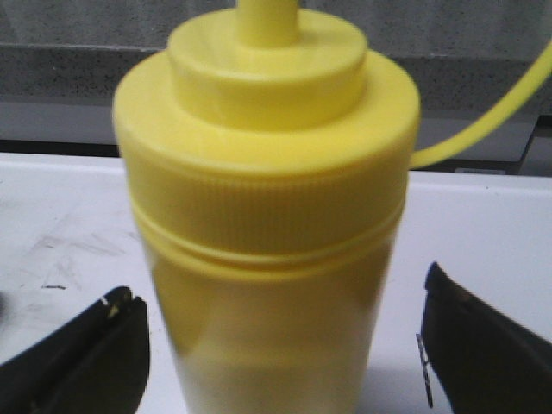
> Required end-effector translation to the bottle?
To bring the fingertips to the bottle, the gripper must move 0.004 meters to the left, 0.055 meters up and 0.022 meters back.
